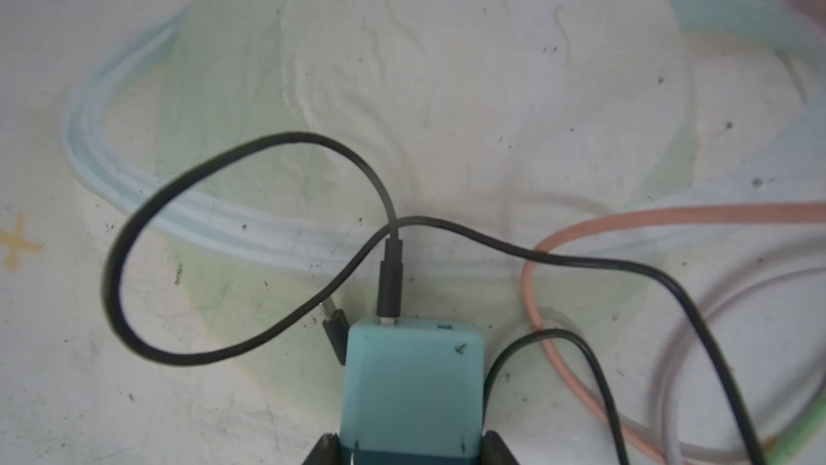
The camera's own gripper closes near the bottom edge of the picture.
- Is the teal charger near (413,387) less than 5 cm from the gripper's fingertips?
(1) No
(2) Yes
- (2)
